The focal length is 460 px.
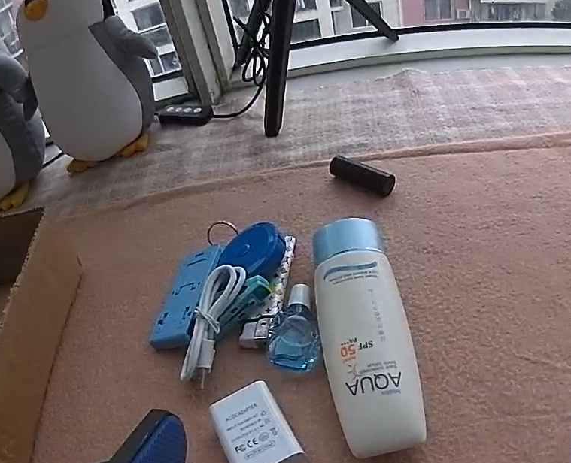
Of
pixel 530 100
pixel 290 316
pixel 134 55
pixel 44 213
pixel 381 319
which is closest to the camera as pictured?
pixel 381 319

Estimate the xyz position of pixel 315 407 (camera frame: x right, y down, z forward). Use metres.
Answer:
(0.014, 0.093, 0.232)

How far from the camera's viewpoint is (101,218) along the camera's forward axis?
0.407 meters

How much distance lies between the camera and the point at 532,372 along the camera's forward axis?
0.693ft

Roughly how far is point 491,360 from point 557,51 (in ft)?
1.406

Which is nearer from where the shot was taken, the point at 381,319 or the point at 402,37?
the point at 381,319

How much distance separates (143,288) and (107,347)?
5.1cm

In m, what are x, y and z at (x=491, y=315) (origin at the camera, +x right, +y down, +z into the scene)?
(0.117, 0.047, 0.243)

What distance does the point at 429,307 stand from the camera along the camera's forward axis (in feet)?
0.848

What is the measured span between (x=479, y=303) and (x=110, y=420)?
0.775 ft

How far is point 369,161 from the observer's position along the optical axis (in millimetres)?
367

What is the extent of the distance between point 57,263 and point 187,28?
10.67 inches

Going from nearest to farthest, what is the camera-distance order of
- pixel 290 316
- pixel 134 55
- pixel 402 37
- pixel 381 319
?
pixel 381 319
pixel 290 316
pixel 134 55
pixel 402 37

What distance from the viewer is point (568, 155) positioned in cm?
32.4

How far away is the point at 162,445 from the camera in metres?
0.098

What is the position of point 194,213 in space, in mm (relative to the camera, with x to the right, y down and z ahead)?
(-75, -16, 375)

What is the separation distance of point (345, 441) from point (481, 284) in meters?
0.125

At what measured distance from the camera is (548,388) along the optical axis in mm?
202

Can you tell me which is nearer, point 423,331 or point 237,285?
point 423,331

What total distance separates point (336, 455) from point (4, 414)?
0.201 metres

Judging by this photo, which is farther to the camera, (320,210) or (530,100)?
(530,100)

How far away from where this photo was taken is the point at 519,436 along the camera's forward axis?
0.190m

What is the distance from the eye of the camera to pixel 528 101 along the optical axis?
396mm
